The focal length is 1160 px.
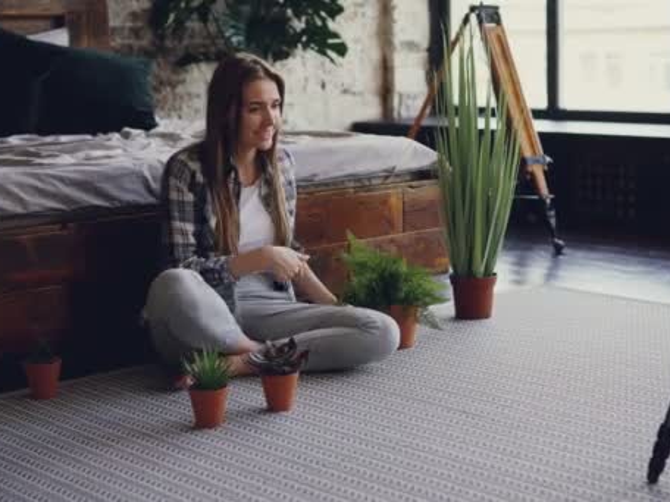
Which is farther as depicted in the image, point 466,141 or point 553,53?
point 553,53

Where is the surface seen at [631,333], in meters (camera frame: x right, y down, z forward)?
(0.96, 0.27, 3.74)

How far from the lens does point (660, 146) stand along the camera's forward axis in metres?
5.64

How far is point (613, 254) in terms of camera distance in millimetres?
5271

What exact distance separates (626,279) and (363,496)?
2517 millimetres

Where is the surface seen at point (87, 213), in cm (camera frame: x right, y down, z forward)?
(-77, -12, 361)

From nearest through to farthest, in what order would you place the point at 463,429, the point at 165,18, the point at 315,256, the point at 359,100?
the point at 463,429, the point at 315,256, the point at 165,18, the point at 359,100

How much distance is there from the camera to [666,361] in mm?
3395

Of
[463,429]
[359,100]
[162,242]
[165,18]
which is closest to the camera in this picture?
[463,429]

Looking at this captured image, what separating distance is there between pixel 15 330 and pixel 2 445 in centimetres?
58

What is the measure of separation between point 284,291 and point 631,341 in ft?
3.62

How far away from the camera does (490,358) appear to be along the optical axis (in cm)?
352

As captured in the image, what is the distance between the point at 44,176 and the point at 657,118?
12.7 ft

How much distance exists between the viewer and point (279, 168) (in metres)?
3.57

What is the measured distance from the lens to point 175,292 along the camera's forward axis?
10.5 ft

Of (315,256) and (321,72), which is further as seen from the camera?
(321,72)

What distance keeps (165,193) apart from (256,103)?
37cm

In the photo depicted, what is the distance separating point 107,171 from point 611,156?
3213 mm

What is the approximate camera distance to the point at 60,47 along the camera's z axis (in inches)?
199

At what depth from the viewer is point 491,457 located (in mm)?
2650

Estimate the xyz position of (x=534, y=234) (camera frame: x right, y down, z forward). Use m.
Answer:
(1.03, -0.09, 6.03)

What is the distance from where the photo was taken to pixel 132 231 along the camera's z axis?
145 inches

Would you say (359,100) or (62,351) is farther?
(359,100)
